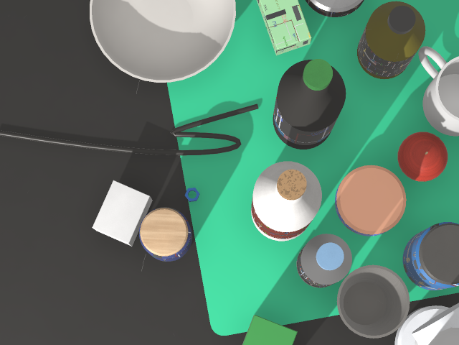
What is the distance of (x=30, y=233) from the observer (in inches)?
64.76

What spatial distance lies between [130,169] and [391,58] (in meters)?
0.356

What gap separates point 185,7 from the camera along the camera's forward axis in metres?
1.673

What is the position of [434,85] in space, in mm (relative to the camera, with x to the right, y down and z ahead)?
(242, -102, 1562)

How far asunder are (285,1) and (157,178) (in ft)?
0.888

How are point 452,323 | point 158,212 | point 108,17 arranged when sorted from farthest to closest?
point 108,17, point 158,212, point 452,323

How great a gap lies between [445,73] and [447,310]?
13.20 inches

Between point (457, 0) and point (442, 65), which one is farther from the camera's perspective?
point (457, 0)

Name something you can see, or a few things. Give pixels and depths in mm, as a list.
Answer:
- bottle (324, 261): 1457 mm
- cup (373, 301): 1628 mm

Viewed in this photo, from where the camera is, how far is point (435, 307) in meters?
1.599

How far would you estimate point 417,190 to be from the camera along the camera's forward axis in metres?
1.648

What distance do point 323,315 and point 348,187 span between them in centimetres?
16.2

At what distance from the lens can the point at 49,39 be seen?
167.4 cm

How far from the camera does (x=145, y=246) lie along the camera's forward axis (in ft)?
5.077

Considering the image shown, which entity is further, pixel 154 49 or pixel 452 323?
pixel 154 49

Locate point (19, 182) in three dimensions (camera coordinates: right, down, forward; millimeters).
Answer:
(-262, 12, 1652)

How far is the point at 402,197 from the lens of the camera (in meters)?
1.612

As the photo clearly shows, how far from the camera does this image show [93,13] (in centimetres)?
163.5
